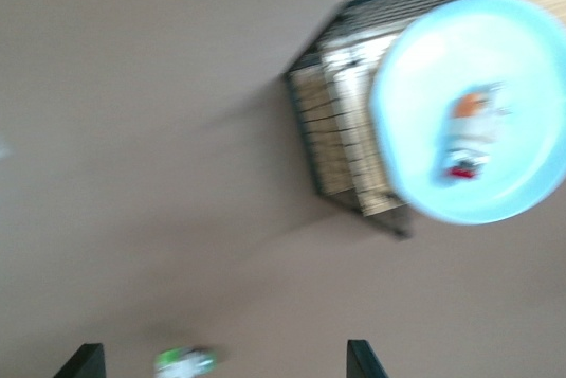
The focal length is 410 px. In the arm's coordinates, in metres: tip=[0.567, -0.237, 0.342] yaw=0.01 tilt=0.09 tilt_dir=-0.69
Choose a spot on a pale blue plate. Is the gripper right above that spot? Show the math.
Pale blue plate: at (475, 42)
Going straight down, the gripper lands at: (226, 206)
Gap right in the picture ≈ 0.212 m
Gap up in the picture ≈ 0.160 m
Picture right, in the arm's axes = (cos(yaw), sin(yaw)) = (cos(0.01), sin(0.01)) = (1.000, 0.010)
Picture up, in the arm's axes = (-sin(yaw), cos(yaw)) = (-0.010, 1.000)
Move = gap right × picture right + gap up × picture up = 0.212 × (1.000, 0.010) + 0.160 × (-0.010, 1.000) = (0.210, 0.162) m
Goal = tip + move = (0.567, -0.237) + (0.210, 0.162) = (0.777, -0.075) m
Length of the move = √(0.210² + 0.162²) = 0.265 m
Lined up (within 0.02 m)? 0.265 ≥ 0.02, so no
